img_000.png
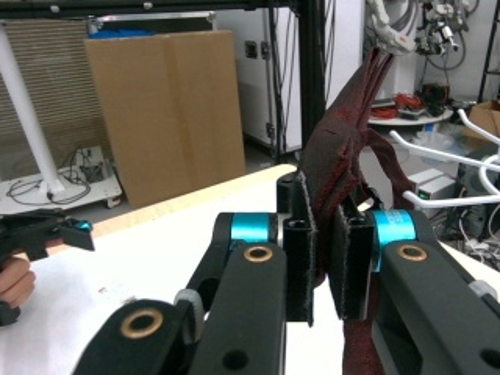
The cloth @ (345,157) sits 0.1 m from the camera.
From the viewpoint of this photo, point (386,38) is 2.6 m away.
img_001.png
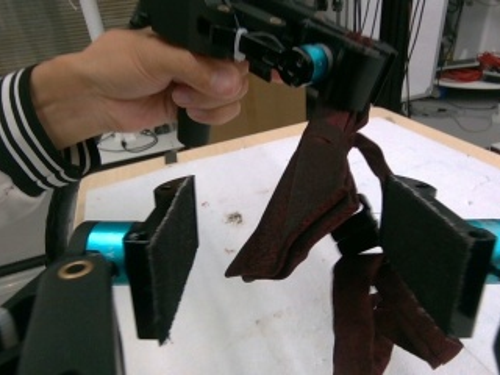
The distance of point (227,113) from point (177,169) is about 0.3 m.
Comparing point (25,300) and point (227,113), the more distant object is point (227,113).
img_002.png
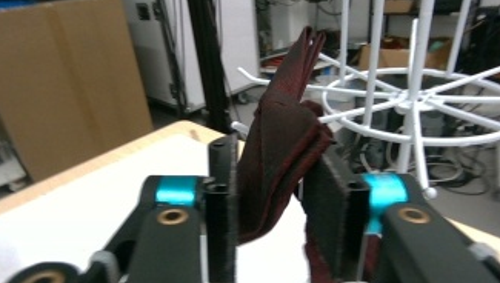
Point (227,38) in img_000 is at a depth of 2.0 m.
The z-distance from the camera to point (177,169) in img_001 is 0.5 m.
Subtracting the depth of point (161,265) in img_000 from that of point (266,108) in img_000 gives 1.9 m.
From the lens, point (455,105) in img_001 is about 2.5 m away.
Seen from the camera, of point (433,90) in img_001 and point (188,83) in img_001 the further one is point (433,90) in img_001.
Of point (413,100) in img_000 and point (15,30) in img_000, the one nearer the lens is point (15,30) in img_000.
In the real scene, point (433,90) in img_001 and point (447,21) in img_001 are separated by 0.6 m, point to point.
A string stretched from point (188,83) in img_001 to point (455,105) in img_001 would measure 2.9 m.
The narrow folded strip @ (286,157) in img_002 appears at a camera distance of 0.1 m.
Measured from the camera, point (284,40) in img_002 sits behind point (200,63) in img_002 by 1.8 m.
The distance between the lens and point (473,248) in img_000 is 1.5 m.
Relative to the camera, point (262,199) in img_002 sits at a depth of 0.1 m.
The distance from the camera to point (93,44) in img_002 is 1.8 m.
